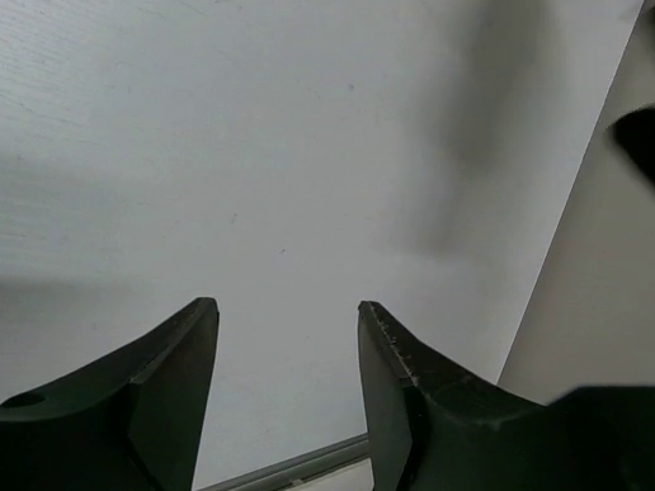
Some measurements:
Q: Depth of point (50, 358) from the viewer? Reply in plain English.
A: Around 23.5 centimetres.
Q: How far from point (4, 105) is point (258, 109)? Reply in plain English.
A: Somewhere around 12.9 centimetres.
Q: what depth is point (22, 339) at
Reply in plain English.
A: Roughly 22.1 centimetres.
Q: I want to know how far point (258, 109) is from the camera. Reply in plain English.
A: I'd say 28.0 centimetres.
